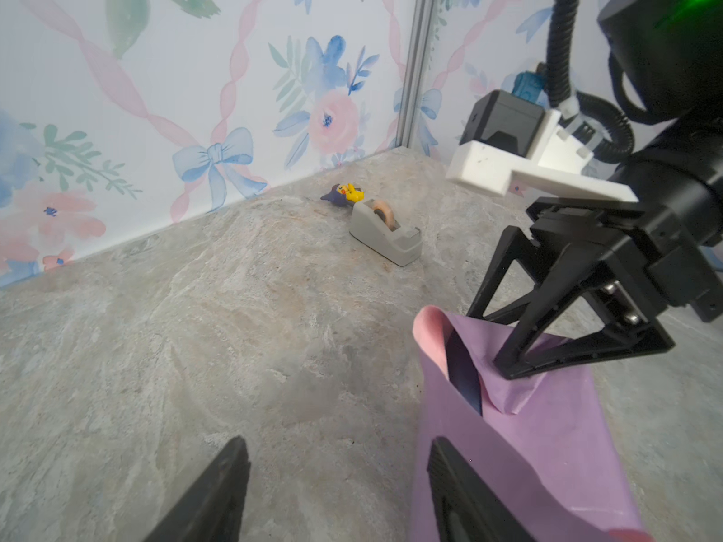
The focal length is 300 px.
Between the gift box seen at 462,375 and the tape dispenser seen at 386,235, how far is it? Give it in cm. 29.8
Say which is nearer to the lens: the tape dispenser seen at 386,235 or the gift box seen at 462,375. gift box
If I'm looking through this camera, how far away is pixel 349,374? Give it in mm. 326
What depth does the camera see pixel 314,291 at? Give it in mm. 410
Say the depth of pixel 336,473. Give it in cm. 25.6
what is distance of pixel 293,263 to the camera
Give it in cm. 44.4
